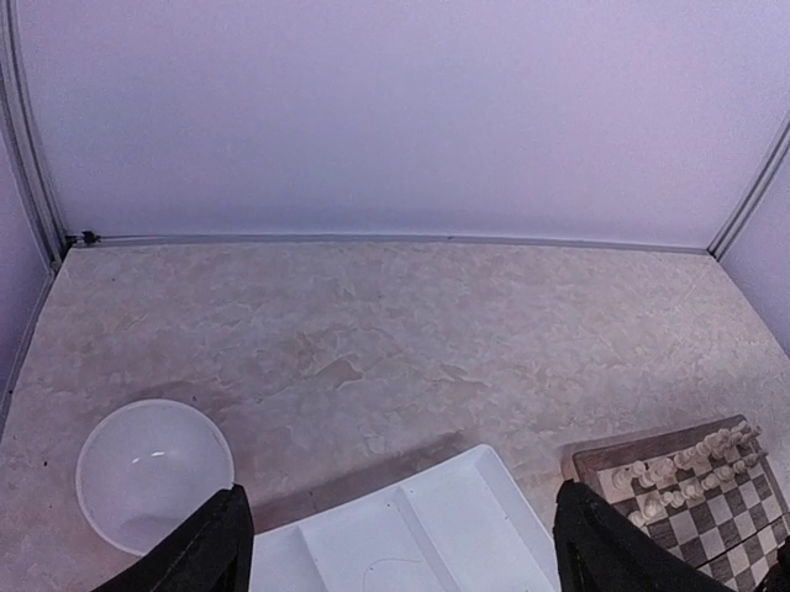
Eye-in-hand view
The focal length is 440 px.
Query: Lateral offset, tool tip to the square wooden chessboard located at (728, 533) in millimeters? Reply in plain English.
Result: Just about 329 mm to the right.
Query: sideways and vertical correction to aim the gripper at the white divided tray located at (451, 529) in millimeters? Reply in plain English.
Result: Adjust 43 mm to the right and 213 mm down.
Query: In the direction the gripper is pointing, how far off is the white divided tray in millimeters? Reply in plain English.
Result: About 133 mm along the axis.
